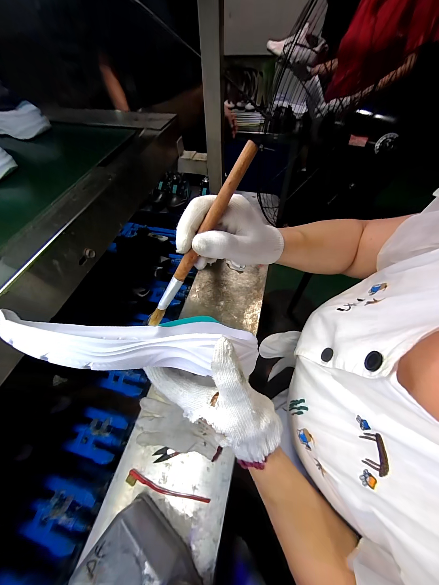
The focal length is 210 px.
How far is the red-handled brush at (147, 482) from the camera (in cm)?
40.7
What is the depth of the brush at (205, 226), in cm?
18.9
